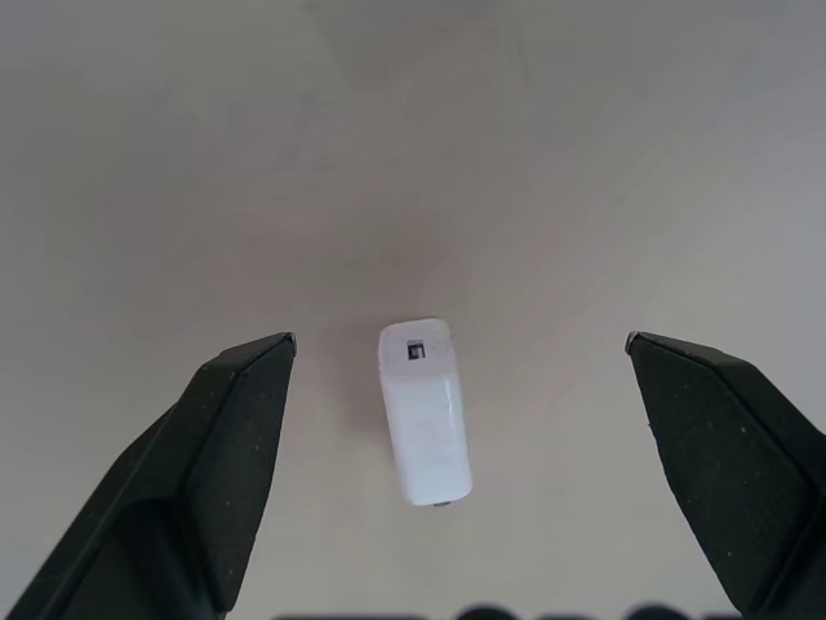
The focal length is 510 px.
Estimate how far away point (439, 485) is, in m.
0.148
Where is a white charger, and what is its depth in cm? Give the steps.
Position in the image: (426, 410)
Endpoints: (410, 320), (439, 504)
Apparent size = √((439 − 410)² + (504 − 320)²) = 186 px
True size ≈ 5.5 cm
Distance from the camera = focal length × true size ÷ apparent size = 510 × 5.5 ÷ 186 = 15.1 cm
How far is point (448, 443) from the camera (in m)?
0.144
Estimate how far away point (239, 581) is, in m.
0.073
